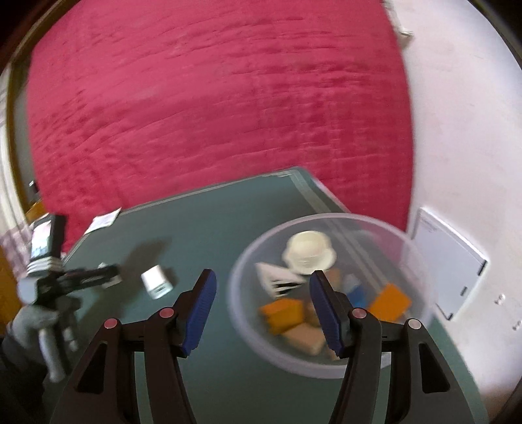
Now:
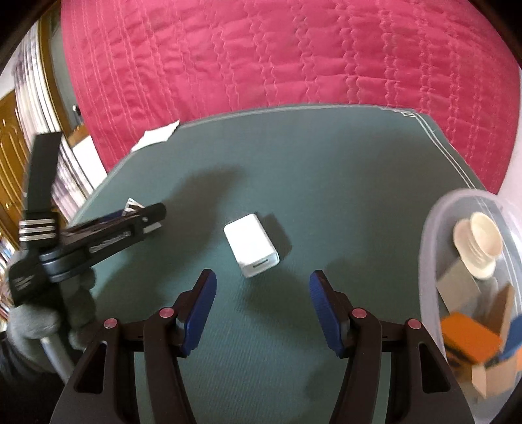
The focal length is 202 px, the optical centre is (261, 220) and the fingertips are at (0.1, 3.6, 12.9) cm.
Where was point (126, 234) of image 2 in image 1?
[101, 277]
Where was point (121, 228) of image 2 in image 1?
[98, 273]
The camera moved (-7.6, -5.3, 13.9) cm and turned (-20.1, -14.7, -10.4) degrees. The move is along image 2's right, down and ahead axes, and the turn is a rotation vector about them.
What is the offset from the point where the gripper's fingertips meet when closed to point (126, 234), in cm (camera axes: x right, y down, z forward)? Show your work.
Match in image 1: (101, 277)
Lens distortion: too large to triangulate
Estimated depth ~ 12.2 cm
Right of the camera ~ -9.7 cm
Down from the camera ~ 1.0 cm
From the fingertips = (right, down, depth) - fingertips = (-9.7, 1.0, 12.2) - (0.1, 3.6, 12.9) = (-9.8, -2.6, -0.7) cm
Would closing now pinch that exact spot? no
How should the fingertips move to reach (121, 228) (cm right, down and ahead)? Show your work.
Match in image 1: (98, 273)
Lens distortion: too large to triangulate
Estimated depth ~ 11.6 cm
Right of the camera ~ -9.7 cm
Down from the camera ~ 0.5 cm
From the fingertips = (right, down, depth) - fingertips = (-9.7, 0.5, 11.6) - (0.1, 3.6, 12.9) = (-9.8, -3.1, -1.3) cm
Would closing now pinch that exact spot? no
